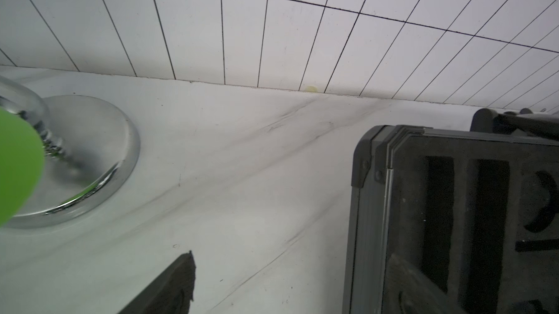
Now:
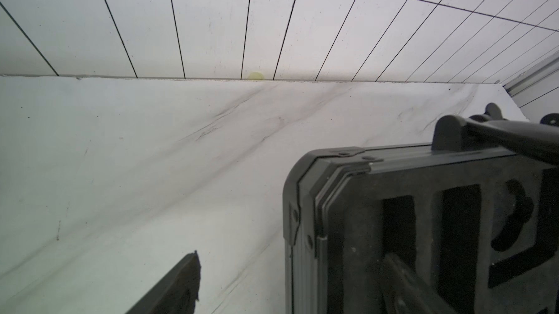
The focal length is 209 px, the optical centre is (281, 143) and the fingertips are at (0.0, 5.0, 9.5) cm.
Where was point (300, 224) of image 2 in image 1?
[369, 169]
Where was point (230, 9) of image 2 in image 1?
[302, 37]
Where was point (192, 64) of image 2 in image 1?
[265, 77]
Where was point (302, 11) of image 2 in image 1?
[356, 39]
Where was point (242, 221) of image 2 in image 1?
[300, 195]
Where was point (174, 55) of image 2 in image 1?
[255, 69]
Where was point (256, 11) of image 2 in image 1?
[321, 39]
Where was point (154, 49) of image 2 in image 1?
[243, 64]
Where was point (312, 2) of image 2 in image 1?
[364, 33]
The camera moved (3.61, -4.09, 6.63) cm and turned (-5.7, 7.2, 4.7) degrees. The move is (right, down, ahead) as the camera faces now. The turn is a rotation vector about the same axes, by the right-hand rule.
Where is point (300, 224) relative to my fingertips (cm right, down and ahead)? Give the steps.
In image 1: (369, 169)
Lens distortion: small
Corrected for the turn = (369, 169) rotated by (5.7, -7.2, -4.7) degrees = (340, 142)
Shift in y = 142 - 224 = -82 px
Pixels from centre = 142 - 143 = -1 px
Depth = (focal length · move down - pixels from centre · move ahead) / shift = (209 · (-4.09) - (-1) · 6.63) / (-82) = (-854.81 - (-6.63)) / (-82) = -848.18 / (-82) = 10.3 cm
Right of the camera ≈ 0.9 cm
Down from the camera ≈ 3.7 cm
From the fingertips = (right, down, depth) - fingertips = (0.9, 3.7, 10.3) - (0.0, 5.0, 9.5) = (0.9, -1.3, 0.8) cm
Would the fingertips close on that exact spot? maybe
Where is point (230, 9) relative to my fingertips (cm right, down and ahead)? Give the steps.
In image 1: (302, 37)
Lens distortion: small
Corrected for the turn = (302, 37) rotated by (5.7, -7.2, -4.7) degrees = (266, 9)
Shift in x = 266 - 230 = 36 px
Pixels from centre = 266 - 281 = -15 px
Depth = (focal length · move right - pixels from centre · move ahead) / shift = (209 · 3.61 - (-15) · 6.63) / 36 = (754.49 - (-99.45)) / 36 = 853.94 / 36 = 23.7 cm
Right of the camera ≈ -5.8 cm
Down from the camera ≈ -14.3 cm
From the fingertips = (right, down, depth) - fingertips = (-5.8, -14.3, 23.7) - (0.0, 5.0, 9.5) = (-5.8, -19.3, 14.2) cm
Would the fingertips close on that exact spot? no
